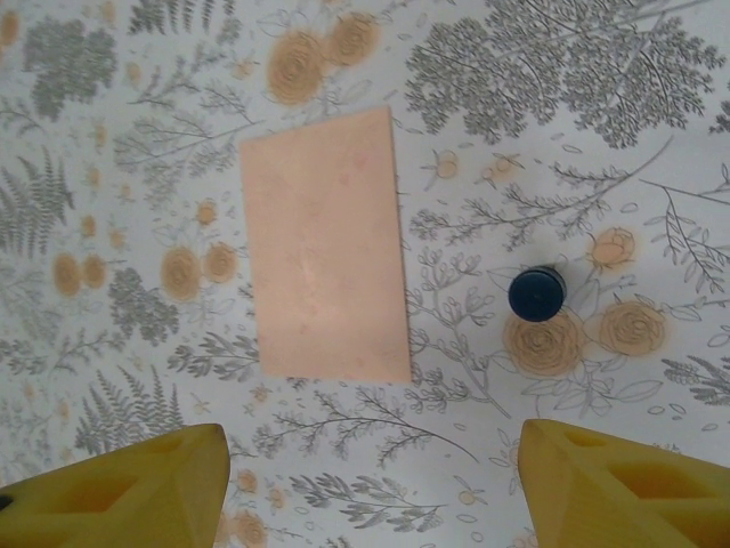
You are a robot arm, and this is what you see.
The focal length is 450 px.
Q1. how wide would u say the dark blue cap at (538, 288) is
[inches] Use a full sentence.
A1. From the image, the width of the dark blue cap at (538, 288) is estimated at 1.0in.

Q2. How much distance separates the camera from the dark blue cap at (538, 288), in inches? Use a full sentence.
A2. Looking through the camera, the dark blue cap at (538, 288) is about 8.1in away.

